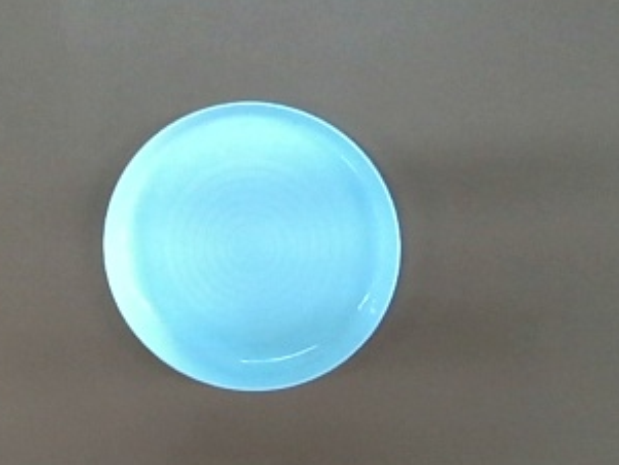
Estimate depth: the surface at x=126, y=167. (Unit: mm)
483 millimeters
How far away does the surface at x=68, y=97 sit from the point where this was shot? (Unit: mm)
492 millimeters
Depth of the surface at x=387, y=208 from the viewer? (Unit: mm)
490 millimeters
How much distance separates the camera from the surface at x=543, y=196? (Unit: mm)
504 millimeters
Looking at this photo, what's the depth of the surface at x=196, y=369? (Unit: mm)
518 millimeters
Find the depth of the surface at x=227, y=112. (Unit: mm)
485 millimeters
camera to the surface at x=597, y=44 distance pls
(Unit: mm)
485 millimeters
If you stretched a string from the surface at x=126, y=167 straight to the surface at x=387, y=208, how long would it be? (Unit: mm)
159 millimeters
